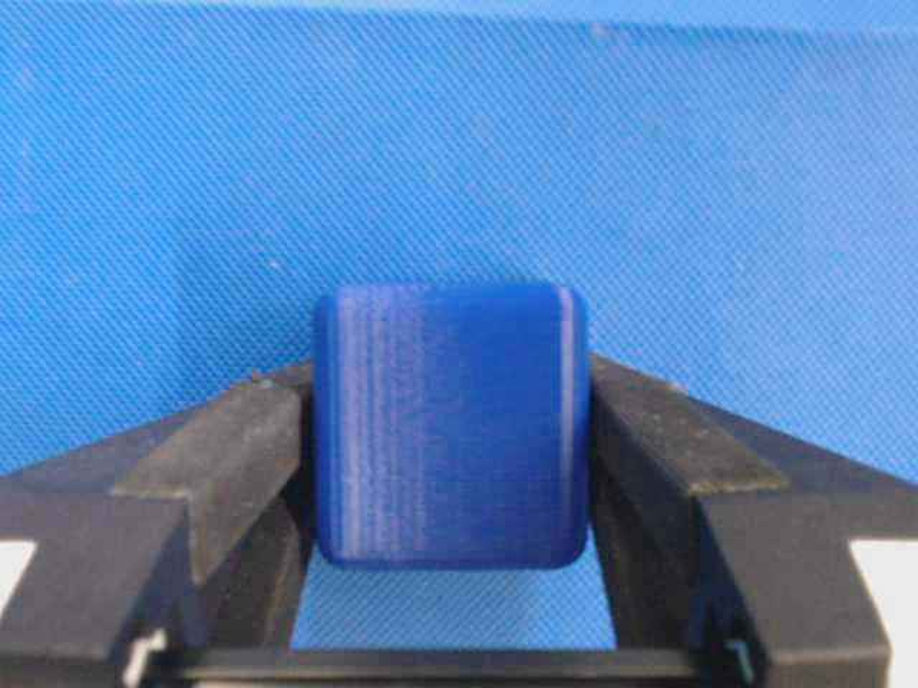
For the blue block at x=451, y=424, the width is 4 centimetres.
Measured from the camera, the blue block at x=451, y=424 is 13 centimetres away.
